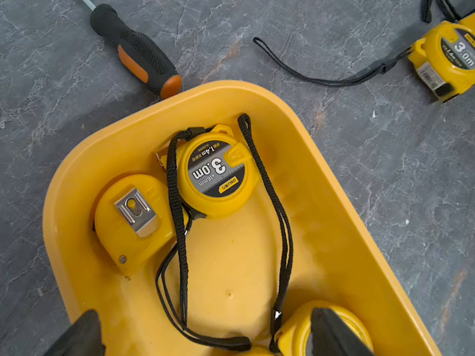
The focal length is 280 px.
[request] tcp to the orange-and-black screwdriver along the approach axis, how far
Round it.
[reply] 17 centimetres
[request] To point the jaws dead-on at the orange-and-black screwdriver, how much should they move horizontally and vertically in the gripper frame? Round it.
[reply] Left 5 centimetres, then up 6 centimetres
